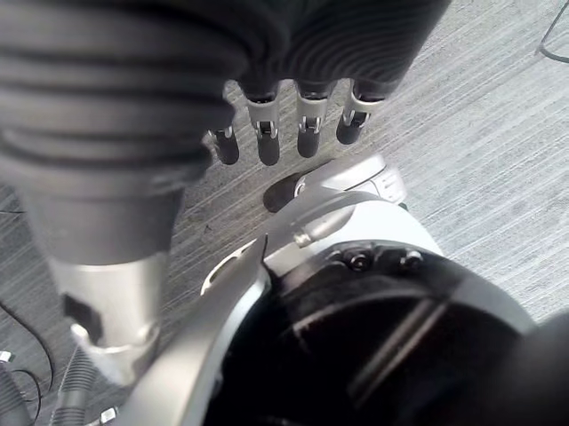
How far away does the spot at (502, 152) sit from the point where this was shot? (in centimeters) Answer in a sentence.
Looking through the camera, the spot at (502, 152) is about 54.7 cm away.

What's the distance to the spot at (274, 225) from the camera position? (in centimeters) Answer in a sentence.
From where the picture was taken, the spot at (274, 225) is about 12.1 cm away.

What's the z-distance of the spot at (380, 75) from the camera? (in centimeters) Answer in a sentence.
The estimated depth of the spot at (380, 75) from the camera is 8.5 cm.

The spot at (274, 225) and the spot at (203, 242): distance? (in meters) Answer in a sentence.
The segment joining the spot at (274, 225) and the spot at (203, 242) has a length of 0.520 m.

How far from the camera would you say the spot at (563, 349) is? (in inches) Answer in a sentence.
The spot at (563, 349) sits 2.4 in from the camera.

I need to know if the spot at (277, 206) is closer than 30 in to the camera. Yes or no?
Yes

